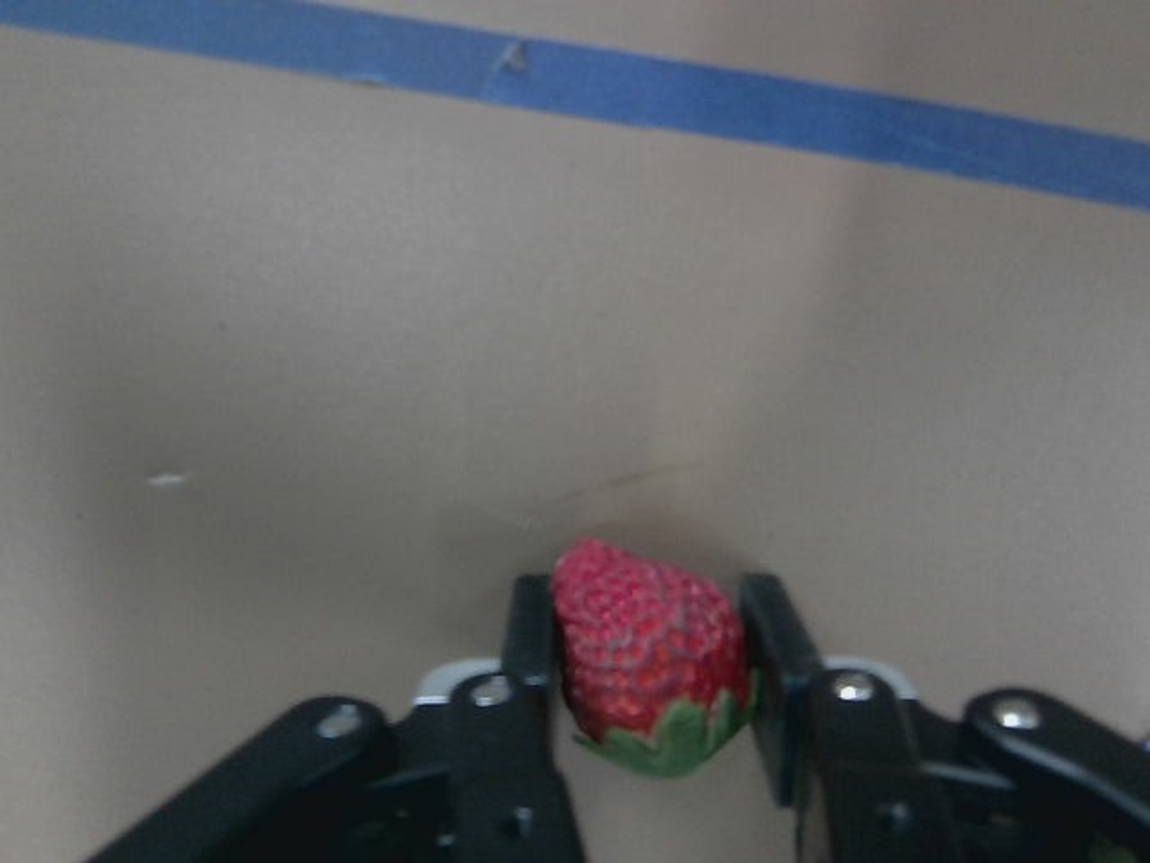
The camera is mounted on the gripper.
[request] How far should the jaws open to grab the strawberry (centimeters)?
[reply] 2.9
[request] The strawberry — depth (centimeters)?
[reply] 12.6
